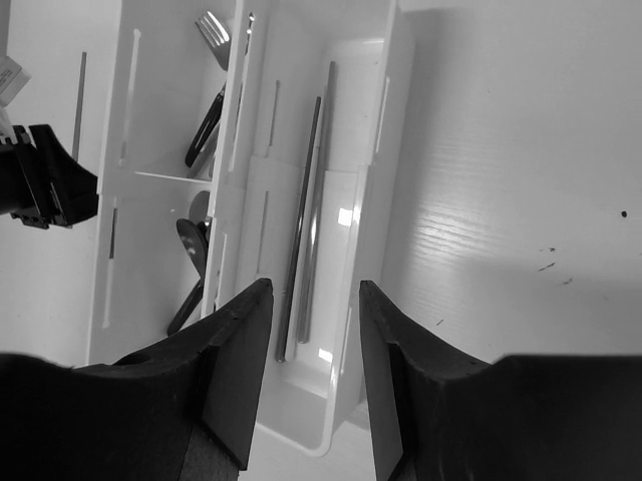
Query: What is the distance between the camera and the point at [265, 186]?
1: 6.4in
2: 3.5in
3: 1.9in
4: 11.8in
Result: 4
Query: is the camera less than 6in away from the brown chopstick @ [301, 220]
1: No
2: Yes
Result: 1
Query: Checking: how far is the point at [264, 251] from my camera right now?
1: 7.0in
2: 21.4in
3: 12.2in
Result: 3
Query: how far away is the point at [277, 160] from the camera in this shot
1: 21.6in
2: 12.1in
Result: 2
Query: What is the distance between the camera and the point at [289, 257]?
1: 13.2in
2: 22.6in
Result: 1
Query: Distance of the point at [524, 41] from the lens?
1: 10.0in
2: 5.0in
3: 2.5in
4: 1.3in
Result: 1
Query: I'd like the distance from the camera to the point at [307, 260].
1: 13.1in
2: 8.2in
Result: 1
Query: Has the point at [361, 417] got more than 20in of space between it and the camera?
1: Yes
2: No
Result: 2
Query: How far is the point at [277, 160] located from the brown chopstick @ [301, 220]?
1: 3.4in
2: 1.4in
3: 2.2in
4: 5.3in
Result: 3
